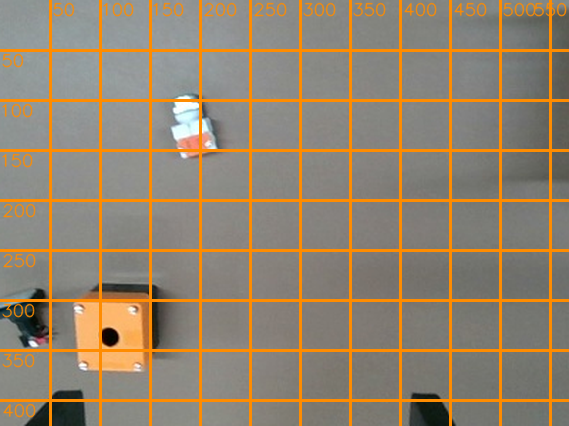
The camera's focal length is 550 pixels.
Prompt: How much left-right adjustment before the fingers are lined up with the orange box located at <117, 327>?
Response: Left 163 mm.

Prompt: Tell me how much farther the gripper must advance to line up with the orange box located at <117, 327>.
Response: 406 mm.

